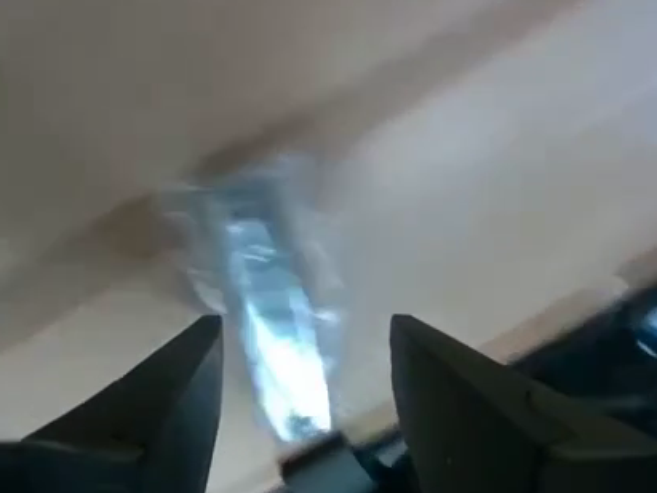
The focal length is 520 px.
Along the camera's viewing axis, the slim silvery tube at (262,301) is 5 inches out.
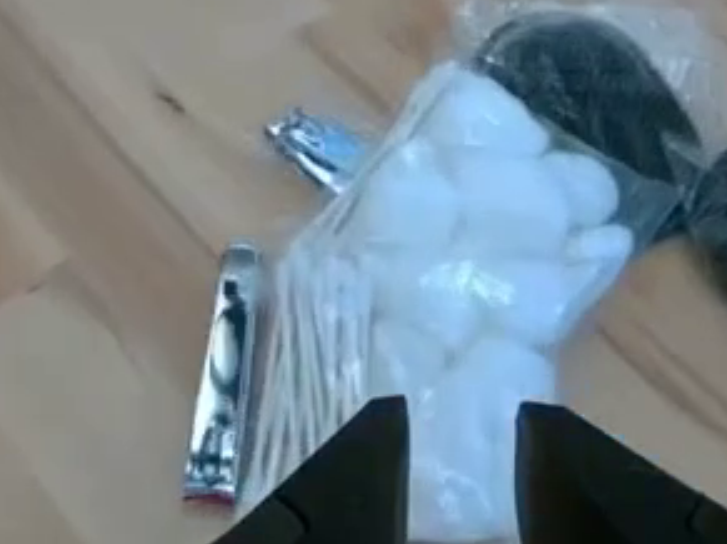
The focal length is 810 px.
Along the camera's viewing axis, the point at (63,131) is 11 inches out.
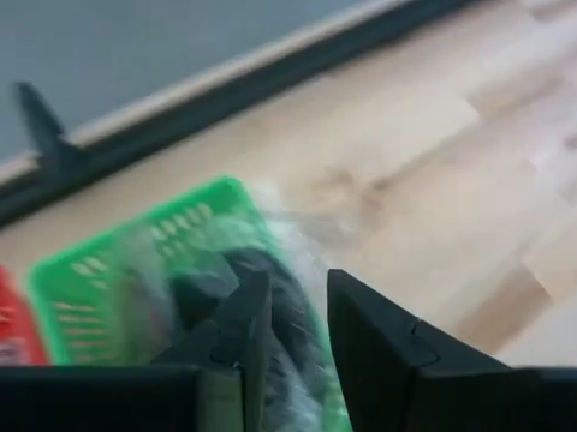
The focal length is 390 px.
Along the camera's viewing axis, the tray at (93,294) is 8 inches out.
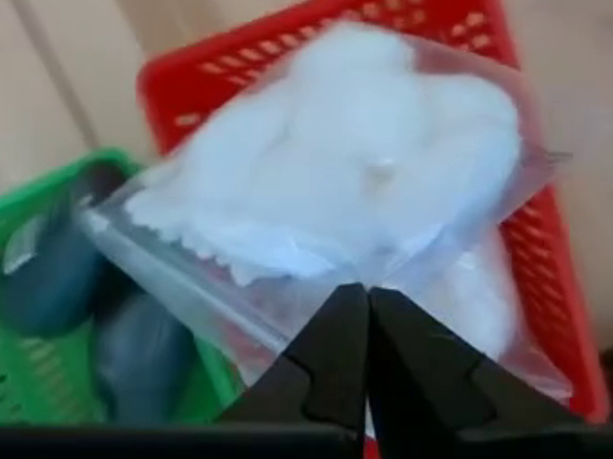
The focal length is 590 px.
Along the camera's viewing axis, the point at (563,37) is 8 inches out.
